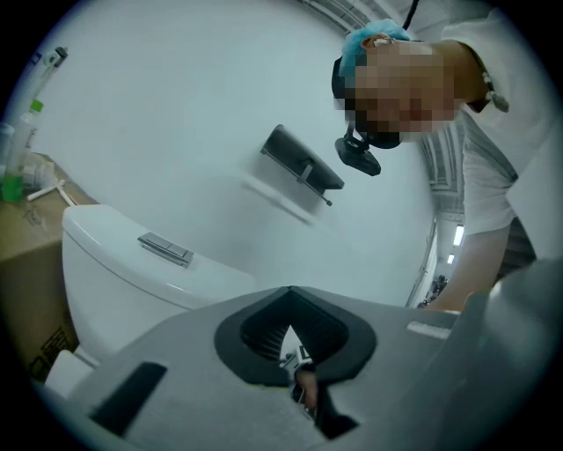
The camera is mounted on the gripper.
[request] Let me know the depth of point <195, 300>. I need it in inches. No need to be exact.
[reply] 5in
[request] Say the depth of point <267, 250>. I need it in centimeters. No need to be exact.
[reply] 44cm
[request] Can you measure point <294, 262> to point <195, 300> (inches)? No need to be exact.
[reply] 16in
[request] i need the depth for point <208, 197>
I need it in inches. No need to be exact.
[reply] 14in
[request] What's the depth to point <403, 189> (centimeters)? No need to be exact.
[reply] 86cm
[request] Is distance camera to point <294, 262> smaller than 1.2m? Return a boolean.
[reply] true
